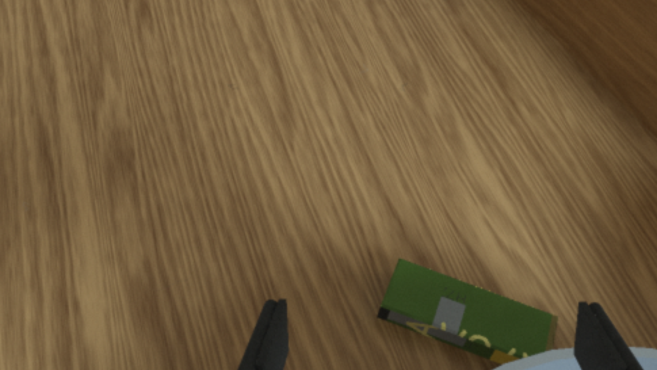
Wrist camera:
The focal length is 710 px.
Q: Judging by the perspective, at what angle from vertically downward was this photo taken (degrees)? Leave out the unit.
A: 43
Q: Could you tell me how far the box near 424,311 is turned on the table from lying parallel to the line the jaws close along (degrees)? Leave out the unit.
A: 17
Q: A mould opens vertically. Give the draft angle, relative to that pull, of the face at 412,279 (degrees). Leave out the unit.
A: 90
